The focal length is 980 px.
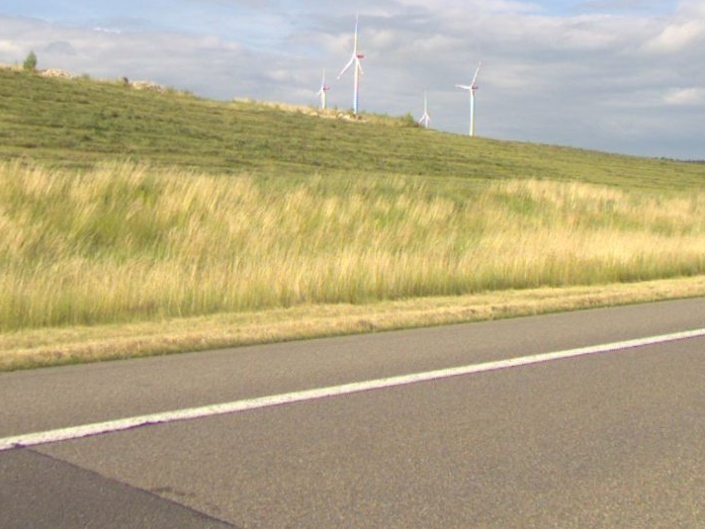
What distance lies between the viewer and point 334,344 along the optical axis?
1152cm

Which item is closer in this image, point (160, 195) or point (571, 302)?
point (571, 302)

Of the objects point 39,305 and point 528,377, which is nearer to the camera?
point 528,377

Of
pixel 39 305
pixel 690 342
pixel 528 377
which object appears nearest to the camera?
pixel 528 377

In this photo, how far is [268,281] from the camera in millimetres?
16684

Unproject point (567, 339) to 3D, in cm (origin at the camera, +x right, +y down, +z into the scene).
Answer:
(252, 85, 1222)

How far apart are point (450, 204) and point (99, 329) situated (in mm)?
25380

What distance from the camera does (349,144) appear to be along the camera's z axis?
67.5 metres

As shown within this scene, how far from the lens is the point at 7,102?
167ft

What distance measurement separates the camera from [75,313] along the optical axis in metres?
13.6

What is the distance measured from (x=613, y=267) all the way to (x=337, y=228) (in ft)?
29.5

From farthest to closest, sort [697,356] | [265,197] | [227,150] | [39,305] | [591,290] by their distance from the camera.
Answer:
[227,150] > [265,197] > [591,290] > [39,305] > [697,356]

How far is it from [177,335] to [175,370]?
80.4 inches

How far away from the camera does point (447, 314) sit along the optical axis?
14668mm

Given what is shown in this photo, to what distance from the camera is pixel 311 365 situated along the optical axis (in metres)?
9.80

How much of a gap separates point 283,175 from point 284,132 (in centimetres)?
2460

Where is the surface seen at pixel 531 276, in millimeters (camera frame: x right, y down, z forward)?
(3754, 213, 21668)

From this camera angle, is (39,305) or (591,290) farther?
(591,290)

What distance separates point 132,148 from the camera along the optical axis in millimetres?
43346

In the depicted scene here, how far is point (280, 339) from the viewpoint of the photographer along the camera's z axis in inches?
470

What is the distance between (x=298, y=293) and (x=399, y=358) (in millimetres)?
6175

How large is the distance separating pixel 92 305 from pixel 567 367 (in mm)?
7113

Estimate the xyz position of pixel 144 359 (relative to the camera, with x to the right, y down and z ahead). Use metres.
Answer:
(-2.19, 0.97, 10.19)
